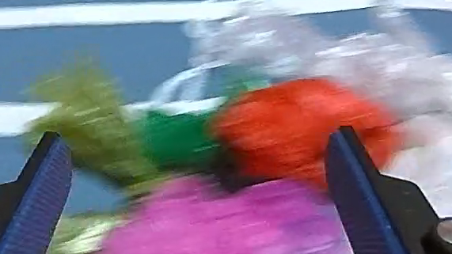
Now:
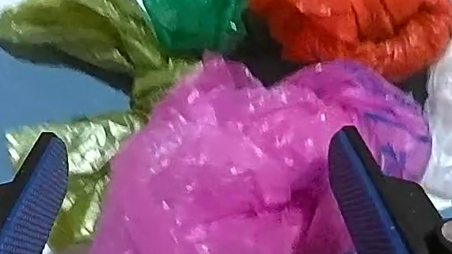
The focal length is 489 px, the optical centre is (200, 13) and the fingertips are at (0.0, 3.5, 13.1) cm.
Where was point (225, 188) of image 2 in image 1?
out of view
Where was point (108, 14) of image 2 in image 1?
[111, 132]
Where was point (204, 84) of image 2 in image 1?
[180, 192]
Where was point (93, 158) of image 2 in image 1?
[90, 242]
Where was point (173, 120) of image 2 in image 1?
[154, 215]
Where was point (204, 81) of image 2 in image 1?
[181, 189]
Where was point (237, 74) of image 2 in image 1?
[207, 185]
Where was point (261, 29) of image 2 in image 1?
[227, 151]
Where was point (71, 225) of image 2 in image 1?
out of view
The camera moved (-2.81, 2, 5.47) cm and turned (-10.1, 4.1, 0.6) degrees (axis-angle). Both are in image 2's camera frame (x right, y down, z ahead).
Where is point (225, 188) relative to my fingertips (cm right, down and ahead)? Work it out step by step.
Same point in image 1: out of view, so can't triangulate
Depth by eye ≈ 12.1 cm
Right of the camera ≈ 0.7 cm
Down from the camera ≈ 4.5 cm
From the fingertips = (right, down, depth) − fingertips = (0.7, 4.5, 12.1) − (0.0, 3.5, 13.1) = (0.7, 1.0, -1.0) cm
Would closing now pinch that exact spot? yes
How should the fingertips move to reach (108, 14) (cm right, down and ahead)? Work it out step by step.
Same point in image 1: (111, 132)
Lens distortion: too large to triangulate
Depth by eye ≈ 19.6 cm
Right of the camera = (x − centre x) × depth ÷ focal length = (108 − 200) × 19.6 ÷ 489 = -3.7 cm
Down from the camera = (y − centre y) × depth ÷ focal length = (14 − 13) × 19.6 ÷ 489 = 0.0 cm
From the fingertips = (right, down, depth) − fingertips = (-3.7, 0.0, 19.6) − (0.0, 3.5, 13.1) = (-3.7, -3.5, 6.5) cm
Would closing now pinch that exact spot? no
